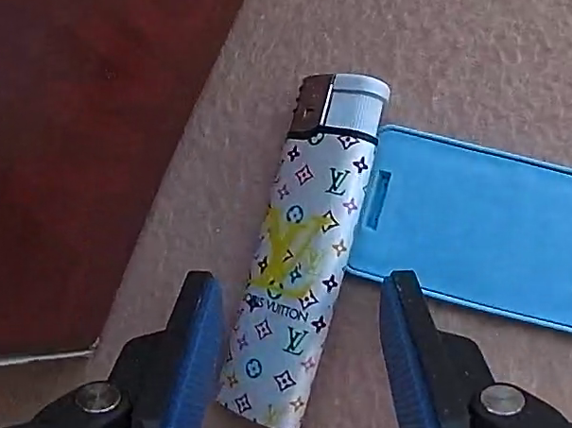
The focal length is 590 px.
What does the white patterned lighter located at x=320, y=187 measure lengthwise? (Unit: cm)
8.1 centimetres end to end.
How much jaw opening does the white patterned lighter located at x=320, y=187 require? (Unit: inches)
Just about 0.8 inches.
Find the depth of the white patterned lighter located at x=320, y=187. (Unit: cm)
About 12.7 centimetres.
